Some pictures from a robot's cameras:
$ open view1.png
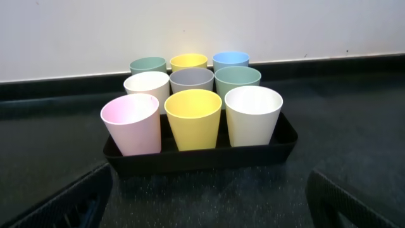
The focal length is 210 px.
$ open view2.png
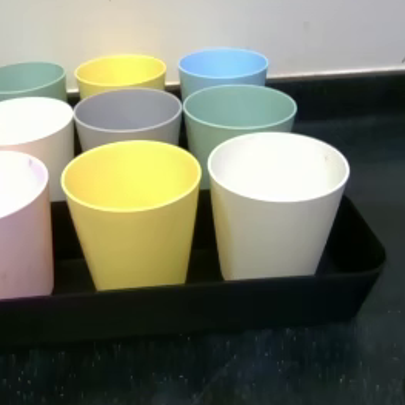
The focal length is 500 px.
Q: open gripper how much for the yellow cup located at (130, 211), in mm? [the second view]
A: 64 millimetres
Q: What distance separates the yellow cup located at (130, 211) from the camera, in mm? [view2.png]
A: 237 millimetres
